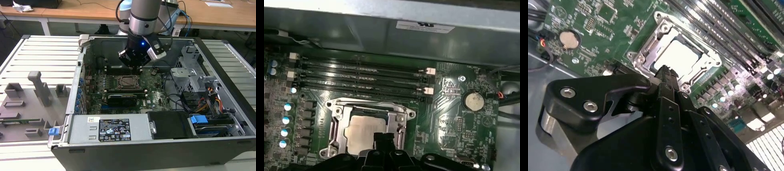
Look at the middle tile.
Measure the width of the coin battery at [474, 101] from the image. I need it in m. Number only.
0.023
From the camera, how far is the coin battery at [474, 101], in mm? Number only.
197
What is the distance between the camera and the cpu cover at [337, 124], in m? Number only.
0.203
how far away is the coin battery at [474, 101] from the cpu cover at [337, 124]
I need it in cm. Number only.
15.2
